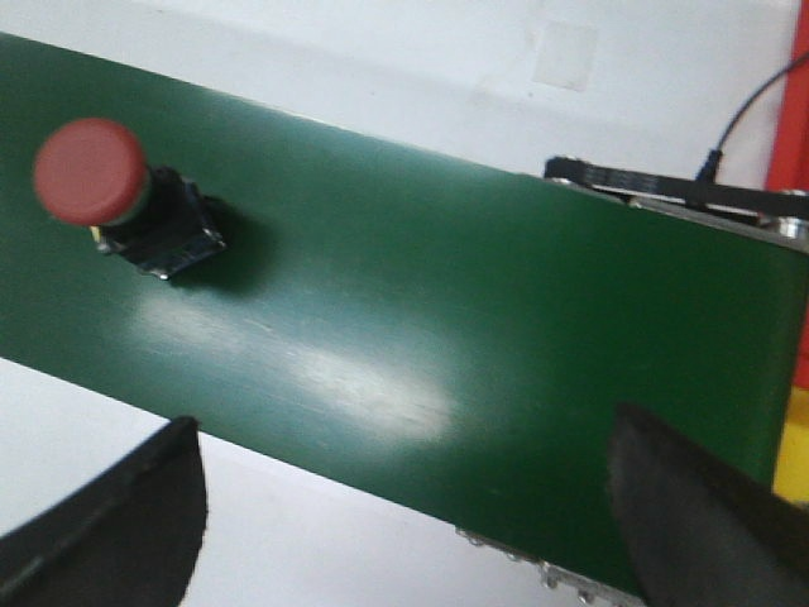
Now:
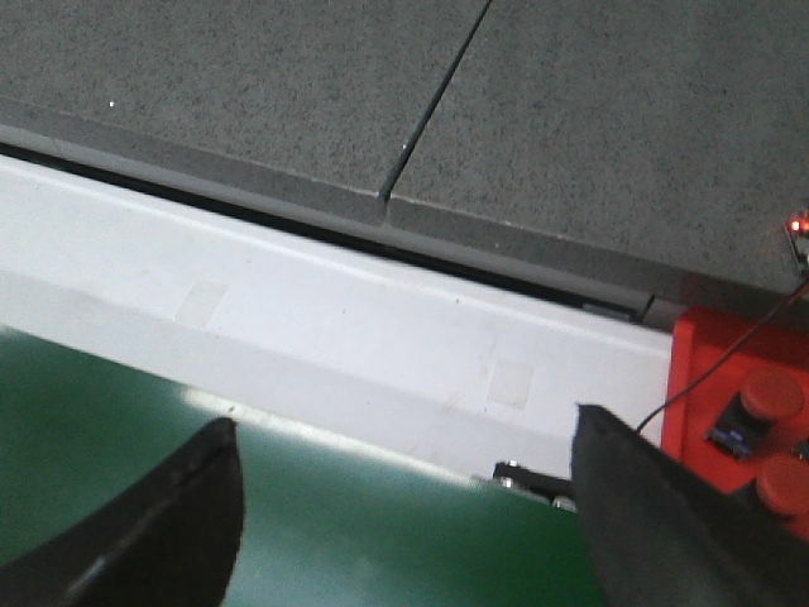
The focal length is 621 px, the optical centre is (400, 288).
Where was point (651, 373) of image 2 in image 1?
[764, 29]
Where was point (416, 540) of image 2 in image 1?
[444, 256]
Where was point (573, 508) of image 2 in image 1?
[659, 205]
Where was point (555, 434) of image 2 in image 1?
[623, 122]
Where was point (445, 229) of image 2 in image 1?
out of view
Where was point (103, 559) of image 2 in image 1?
on the gripper
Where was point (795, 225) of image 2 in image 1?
out of view
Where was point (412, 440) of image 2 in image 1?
[434, 140]
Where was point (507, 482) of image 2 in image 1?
[563, 183]
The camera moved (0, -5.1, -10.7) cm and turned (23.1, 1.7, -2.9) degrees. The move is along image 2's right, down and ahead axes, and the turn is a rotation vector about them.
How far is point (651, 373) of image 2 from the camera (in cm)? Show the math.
Same point in image 1: (764, 29)
Lens distortion: small
Corrected for the turn = (764, 29) rotated by (-23.1, -1.7, 2.9) degrees = (720, 311)
Disparity in x = 720 - 651 = 69 px
Pixels from centre = 720 - 400 = 320 px
Depth = (focal length * move right - pixels from centre * move ahead) / disparity = (621 * 0 - 320 * (-10.7)) / 69 = (0 - (-3424)) / 69 = 3424 / 69 = 49.6 cm
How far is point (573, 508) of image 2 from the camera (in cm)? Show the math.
Same point in image 1: (659, 205)
Lens distortion: small
Corrected for the turn = (659, 205) rotated by (-23.1, -1.7, 2.9) degrees = (643, 473)
Disparity in x = 643 - 573 = 70 px
Pixels from centre = 643 - 400 = 243 px
Depth = (focal length * move right - pixels from centre * move ahead) / disparity = (621 * 0 - 243 * (-10.7)) / 70 = (0 - (-2600.1)) / 70 = 2600.1 / 70 = 37.1 cm
